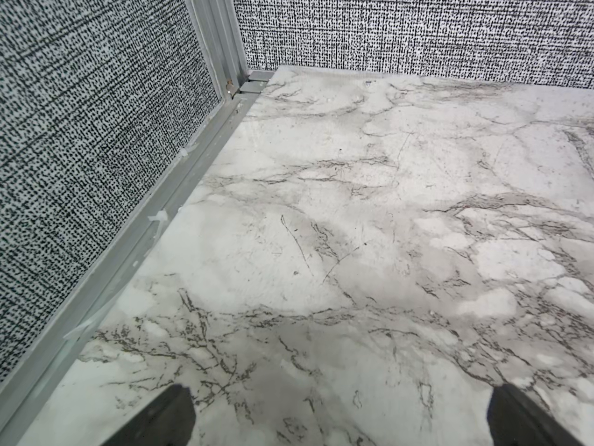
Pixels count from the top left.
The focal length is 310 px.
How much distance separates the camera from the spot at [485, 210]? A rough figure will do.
0.23 m
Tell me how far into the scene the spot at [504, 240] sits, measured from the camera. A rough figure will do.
0.21 m
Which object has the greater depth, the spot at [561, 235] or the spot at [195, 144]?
the spot at [195, 144]
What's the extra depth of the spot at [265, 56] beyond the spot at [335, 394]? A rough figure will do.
0.26 m
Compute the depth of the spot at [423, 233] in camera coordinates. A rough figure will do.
0.22 m
